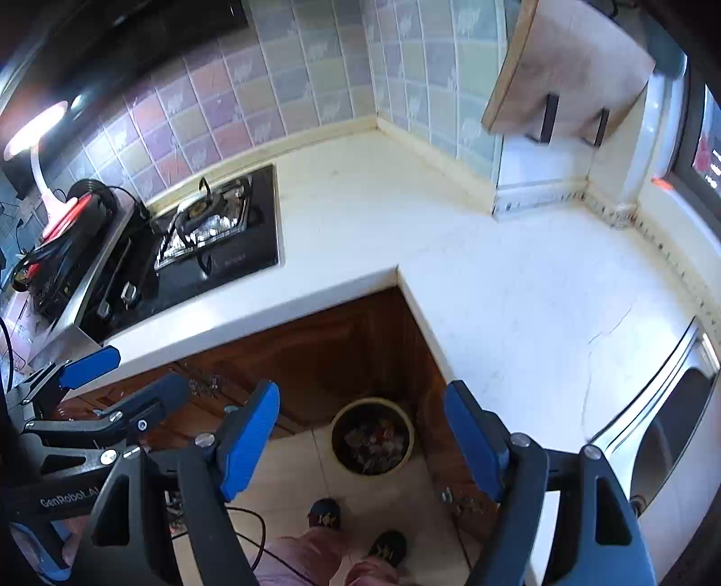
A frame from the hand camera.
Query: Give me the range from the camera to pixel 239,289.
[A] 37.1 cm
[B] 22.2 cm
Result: A
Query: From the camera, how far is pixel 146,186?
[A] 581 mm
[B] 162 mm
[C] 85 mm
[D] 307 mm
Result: A
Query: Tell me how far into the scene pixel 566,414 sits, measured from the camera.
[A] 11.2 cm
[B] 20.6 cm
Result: B
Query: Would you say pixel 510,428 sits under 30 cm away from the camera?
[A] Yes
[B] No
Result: A
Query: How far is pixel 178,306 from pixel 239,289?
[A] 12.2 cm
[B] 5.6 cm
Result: A
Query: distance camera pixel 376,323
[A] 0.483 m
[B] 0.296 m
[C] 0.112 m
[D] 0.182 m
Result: A
